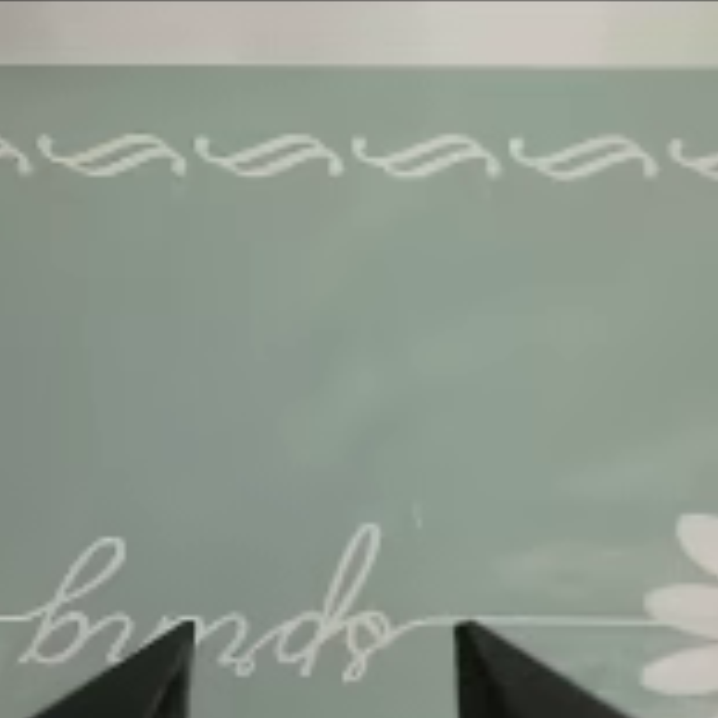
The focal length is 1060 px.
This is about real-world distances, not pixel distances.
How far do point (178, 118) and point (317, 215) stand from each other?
40mm

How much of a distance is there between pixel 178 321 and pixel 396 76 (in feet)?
0.26

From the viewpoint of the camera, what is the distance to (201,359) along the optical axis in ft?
0.89

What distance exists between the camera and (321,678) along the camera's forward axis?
0.970 ft

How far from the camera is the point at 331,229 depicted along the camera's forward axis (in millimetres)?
264

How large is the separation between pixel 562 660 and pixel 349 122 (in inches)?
6.16

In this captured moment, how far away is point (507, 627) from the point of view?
291mm

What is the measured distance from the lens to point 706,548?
0.29 m

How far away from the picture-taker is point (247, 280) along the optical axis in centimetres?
26.6

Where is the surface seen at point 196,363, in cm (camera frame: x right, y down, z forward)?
(-4.2, 0.1, 27.1)

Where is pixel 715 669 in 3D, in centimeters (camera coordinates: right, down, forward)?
(9.9, 8.7, 29.5)

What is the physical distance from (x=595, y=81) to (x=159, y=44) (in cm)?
10.2

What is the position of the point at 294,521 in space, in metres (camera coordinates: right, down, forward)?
(-0.017, 0.044, 0.283)

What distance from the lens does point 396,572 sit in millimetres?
287

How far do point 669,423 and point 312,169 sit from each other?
0.11 metres

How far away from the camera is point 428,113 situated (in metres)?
0.26

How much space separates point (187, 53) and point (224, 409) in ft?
0.29

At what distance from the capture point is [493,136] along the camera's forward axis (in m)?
0.26
